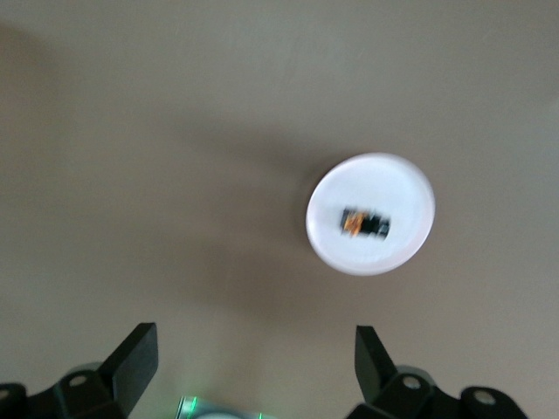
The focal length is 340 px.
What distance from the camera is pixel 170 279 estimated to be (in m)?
0.561

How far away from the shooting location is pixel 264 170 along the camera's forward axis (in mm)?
497

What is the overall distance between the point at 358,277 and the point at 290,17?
393 mm

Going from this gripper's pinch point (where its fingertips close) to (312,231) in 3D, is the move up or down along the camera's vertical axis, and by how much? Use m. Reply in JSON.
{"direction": "up", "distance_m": 0.028}

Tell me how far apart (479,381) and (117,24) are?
0.826 m

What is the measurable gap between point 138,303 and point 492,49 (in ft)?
2.147

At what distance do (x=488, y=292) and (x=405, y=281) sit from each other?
0.466 feet

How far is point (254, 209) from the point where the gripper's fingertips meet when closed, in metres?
0.360

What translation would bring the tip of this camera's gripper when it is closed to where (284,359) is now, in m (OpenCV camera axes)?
(0.015, 0.209, 0.447)

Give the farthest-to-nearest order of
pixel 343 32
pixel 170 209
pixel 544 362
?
pixel 544 362 > pixel 170 209 > pixel 343 32

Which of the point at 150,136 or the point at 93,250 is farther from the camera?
the point at 93,250

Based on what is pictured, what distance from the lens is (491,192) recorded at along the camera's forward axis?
1.641 feet

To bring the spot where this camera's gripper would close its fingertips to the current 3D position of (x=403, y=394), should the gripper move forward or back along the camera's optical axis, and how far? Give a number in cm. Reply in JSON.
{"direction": "back", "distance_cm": 6.4}

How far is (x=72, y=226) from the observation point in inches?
21.00

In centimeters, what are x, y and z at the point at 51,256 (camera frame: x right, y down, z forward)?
(-38.0, 7.4, 55.2)

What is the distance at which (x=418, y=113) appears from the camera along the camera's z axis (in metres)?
0.466

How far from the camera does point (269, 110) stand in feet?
1.538

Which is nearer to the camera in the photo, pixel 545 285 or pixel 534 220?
pixel 534 220

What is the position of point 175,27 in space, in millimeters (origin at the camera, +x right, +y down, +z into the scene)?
(-138, -239, 437)

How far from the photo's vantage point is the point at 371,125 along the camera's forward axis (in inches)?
18.59

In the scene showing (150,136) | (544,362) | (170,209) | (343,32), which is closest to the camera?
(343,32)

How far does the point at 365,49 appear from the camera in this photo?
441 mm

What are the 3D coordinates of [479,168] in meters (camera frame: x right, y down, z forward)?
(0.287, -0.063, 0.489)

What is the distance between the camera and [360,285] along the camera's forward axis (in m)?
0.557

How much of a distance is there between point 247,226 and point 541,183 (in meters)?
0.443

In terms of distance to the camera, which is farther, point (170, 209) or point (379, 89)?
point (170, 209)

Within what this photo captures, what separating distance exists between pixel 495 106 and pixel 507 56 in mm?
64
